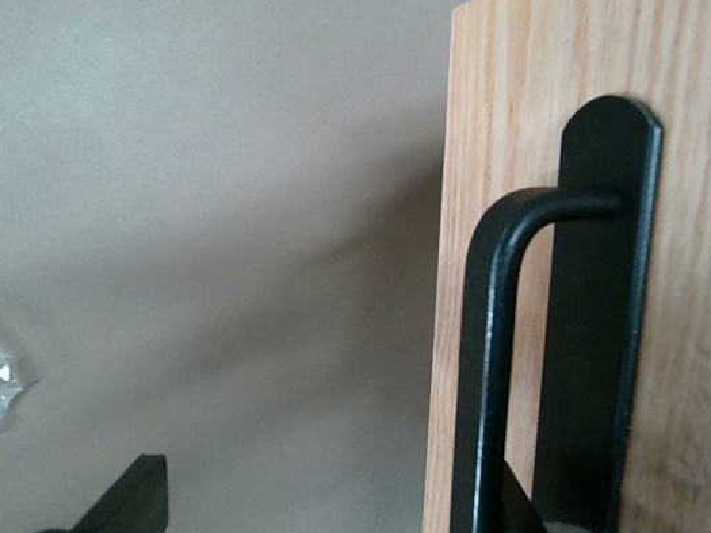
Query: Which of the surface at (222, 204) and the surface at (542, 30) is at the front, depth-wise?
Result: surface at (542, 30)
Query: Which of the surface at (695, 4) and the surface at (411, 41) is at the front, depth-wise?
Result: surface at (695, 4)
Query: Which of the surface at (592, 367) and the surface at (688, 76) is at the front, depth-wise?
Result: surface at (688, 76)
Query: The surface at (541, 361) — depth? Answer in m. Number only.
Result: 0.147
